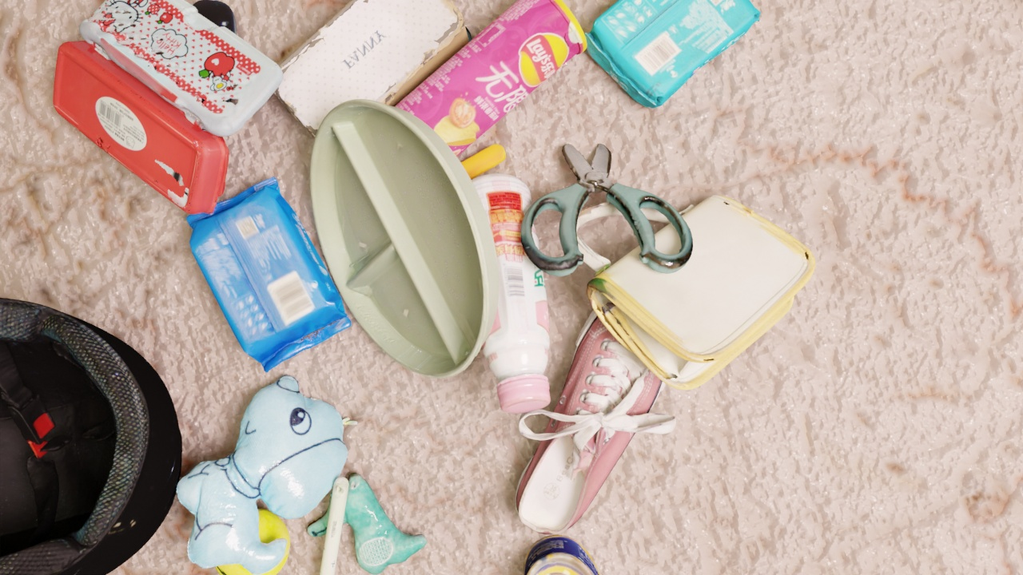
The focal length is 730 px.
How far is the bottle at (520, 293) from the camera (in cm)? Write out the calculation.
Edge pixels: (507, 174), (522, 414)
True size ≈ 19.8 cm
Size in pixels = √((522 - 507)² + (414 - 174)²) = 240 px
Distance from the camera = focal length × true size / size in pixels = 730 × 19.8 / 240 = 60.2 cm
